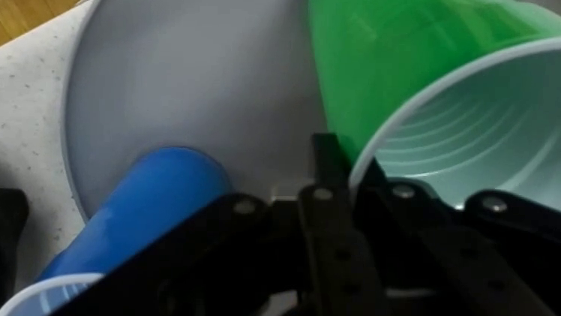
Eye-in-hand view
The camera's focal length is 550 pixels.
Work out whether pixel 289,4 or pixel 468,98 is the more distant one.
Pixel 289,4 lies farther out.
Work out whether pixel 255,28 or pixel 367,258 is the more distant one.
Pixel 255,28 lies farther out.
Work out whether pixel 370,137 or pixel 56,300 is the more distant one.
Pixel 56,300 lies farther out.
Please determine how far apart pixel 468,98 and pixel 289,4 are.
Estimated: 9.1 cm.
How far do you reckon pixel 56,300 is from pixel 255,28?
Just about 14.5 cm.
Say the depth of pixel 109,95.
Roughly 27.1 cm.
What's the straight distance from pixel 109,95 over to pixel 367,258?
Estimated: 20.3 cm.
